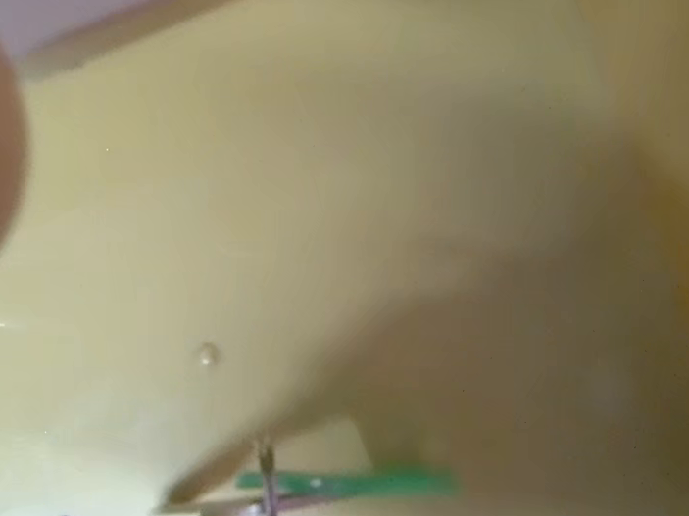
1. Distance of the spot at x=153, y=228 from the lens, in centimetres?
The camera is 14.4 centimetres from the spot at x=153, y=228.
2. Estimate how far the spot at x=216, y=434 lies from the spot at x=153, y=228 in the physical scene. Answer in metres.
Estimated: 0.044 metres.
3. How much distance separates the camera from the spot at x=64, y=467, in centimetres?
Around 14.6 centimetres.
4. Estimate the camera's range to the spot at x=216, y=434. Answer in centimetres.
Close to 14.4 centimetres.
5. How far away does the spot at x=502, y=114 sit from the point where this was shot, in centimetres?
The depth is 14.3 centimetres.
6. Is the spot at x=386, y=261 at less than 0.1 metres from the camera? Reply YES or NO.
NO
